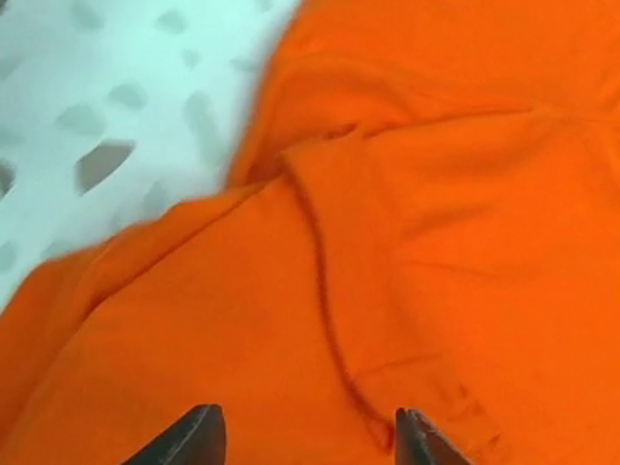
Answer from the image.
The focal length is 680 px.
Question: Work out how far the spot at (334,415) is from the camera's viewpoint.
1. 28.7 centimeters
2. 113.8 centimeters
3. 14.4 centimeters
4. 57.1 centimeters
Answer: 1. 28.7 centimeters

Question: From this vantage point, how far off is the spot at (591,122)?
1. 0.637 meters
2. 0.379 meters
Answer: 2. 0.379 meters

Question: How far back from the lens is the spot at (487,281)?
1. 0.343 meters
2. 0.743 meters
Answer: 1. 0.343 meters

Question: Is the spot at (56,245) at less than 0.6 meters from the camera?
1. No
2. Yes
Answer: 2. Yes

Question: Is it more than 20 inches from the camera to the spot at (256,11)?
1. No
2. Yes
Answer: 1. No

